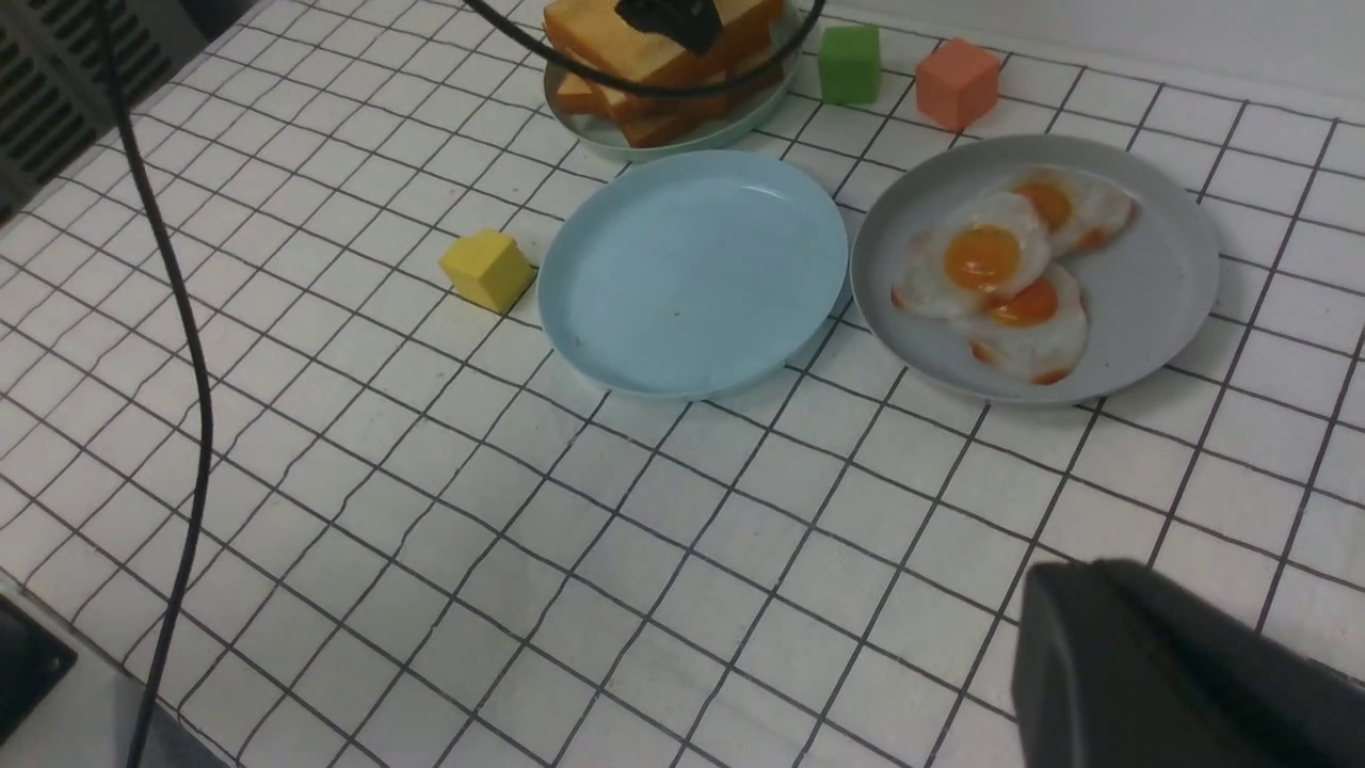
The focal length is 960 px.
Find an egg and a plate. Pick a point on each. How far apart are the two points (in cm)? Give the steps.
Egg: pixel (978, 257), depth ≈ 53.3 cm
Plate: pixel (1149, 278), depth ≈ 52.3 cm
Offset in the image plane ≈ 9.0 cm
Depth offset = 53.3 - 52.3 = 1.0 cm
Straight-line distance = √(offset in the image plane² + depth offset²) = √(9.0² + 1.0²) = 9.1 cm
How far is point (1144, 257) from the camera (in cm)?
53.2
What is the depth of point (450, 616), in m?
0.50
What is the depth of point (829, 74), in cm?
63.8
